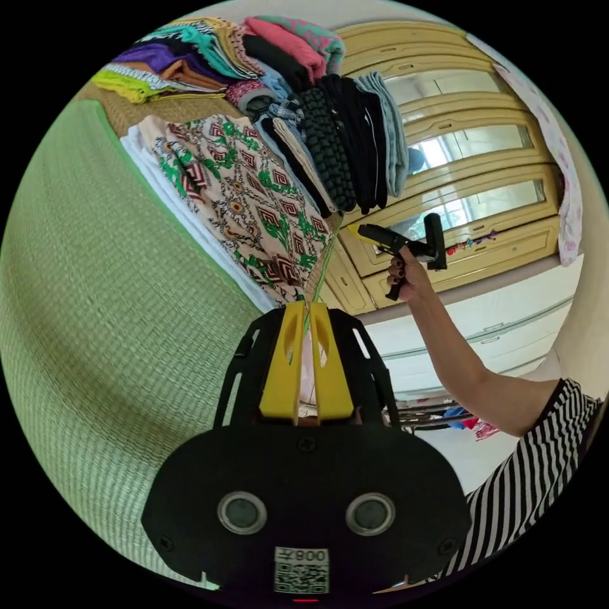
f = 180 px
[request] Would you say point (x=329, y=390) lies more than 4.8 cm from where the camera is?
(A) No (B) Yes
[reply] B
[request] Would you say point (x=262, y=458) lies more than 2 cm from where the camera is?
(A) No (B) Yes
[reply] B
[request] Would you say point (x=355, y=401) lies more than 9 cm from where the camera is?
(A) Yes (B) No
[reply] B
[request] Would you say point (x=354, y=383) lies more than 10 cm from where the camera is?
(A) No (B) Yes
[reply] A
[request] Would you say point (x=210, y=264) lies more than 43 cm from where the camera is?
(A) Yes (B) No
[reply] B
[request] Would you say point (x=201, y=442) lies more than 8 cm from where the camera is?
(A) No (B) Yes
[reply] A
